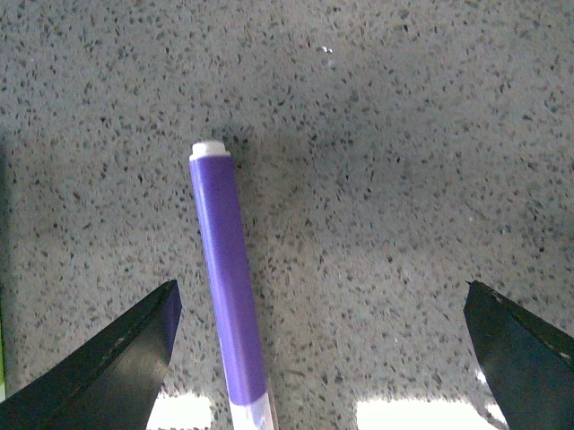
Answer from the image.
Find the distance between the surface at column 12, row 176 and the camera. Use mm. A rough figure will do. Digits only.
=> 145
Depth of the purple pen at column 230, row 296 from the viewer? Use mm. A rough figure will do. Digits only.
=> 131
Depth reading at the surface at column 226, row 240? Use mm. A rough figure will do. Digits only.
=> 130
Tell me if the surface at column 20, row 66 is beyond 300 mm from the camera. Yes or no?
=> no
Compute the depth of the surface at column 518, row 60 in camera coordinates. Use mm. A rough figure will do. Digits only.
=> 130
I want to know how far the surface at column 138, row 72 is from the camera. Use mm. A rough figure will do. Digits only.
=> 139
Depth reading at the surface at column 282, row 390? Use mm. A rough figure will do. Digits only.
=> 141
